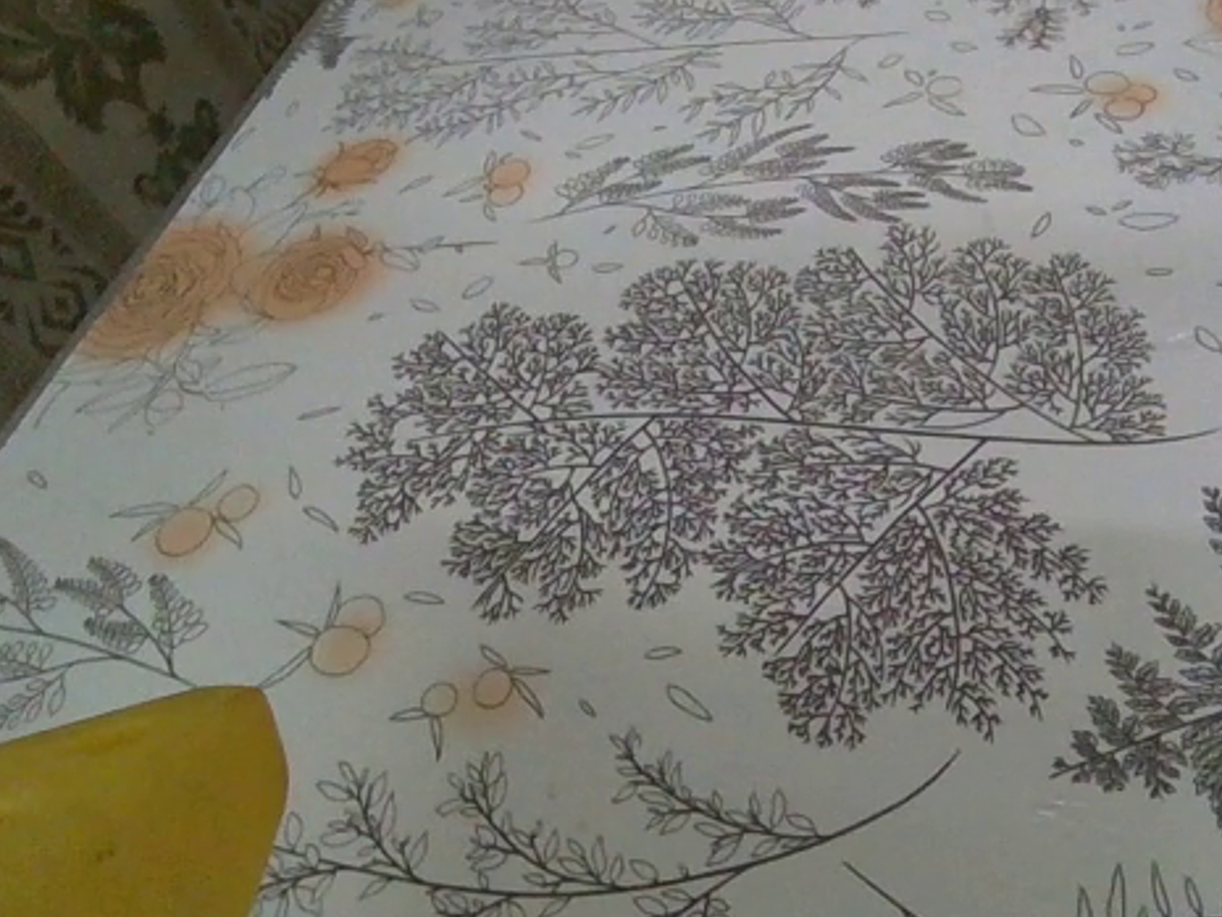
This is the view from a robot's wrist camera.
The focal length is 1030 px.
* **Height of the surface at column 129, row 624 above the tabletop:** 0.000 m.
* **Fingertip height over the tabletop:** 0.061 m.
